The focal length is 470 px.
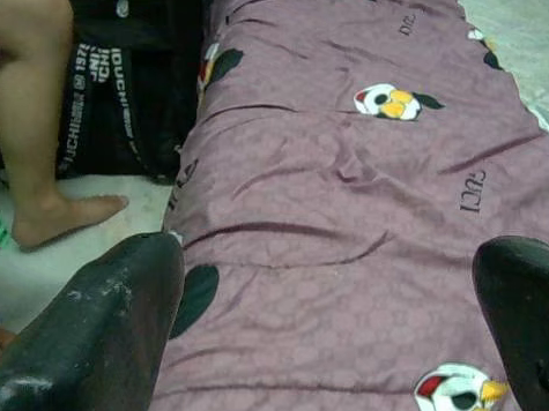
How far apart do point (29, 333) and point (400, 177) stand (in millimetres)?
538

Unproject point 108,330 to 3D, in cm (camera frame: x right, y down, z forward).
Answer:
(-2.2, 1.7, 6.3)

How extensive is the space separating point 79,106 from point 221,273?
759 millimetres

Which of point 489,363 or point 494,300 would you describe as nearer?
point 494,300

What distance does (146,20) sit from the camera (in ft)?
3.486

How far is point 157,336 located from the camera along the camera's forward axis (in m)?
0.087

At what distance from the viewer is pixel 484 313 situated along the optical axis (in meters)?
0.096

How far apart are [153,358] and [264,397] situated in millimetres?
292

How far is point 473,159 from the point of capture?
0.602 metres

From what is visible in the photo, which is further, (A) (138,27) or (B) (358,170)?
(A) (138,27)

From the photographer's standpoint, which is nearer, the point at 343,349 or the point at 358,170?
the point at 343,349

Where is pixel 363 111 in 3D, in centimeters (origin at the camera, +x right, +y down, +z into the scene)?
(13.1, -13.8, 69.2)

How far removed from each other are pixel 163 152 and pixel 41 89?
0.362 meters

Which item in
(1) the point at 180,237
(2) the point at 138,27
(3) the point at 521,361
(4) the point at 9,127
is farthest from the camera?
(2) the point at 138,27

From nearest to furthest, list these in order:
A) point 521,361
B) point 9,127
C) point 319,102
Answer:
1. point 521,361
2. point 319,102
3. point 9,127

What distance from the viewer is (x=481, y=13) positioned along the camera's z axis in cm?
110.3

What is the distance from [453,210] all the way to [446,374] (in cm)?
21.3

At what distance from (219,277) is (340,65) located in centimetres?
48.6

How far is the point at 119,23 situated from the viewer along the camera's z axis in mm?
1046

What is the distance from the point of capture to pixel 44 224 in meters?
0.959

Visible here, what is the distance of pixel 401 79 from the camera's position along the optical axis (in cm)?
76.8

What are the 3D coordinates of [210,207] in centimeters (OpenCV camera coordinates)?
(-7.0, 0.3, 53.2)

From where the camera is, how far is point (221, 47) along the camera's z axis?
2.848 ft
